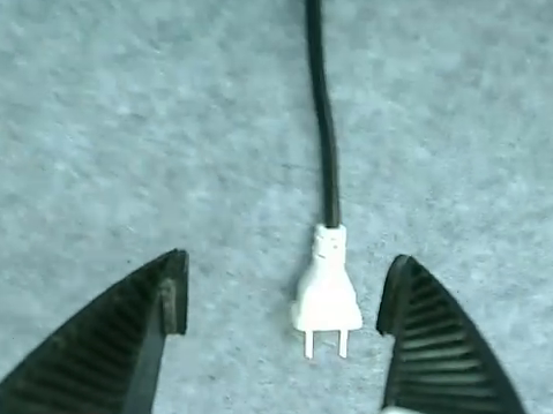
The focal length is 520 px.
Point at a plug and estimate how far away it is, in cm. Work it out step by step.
Location: (326, 305)
Endpoints: (297, 297), (353, 287)
Size in pixels = √((353 − 297)² + (297 − 287)²) = 57 px
Real size ≈ 2.1 cm
Depth = focal length × real size ÷ size in pixels = 520 × 2.1 ÷ 57 = 19.2 cm
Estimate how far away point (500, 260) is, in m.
0.189
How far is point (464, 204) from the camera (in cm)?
18.0
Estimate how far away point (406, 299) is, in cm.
10.7
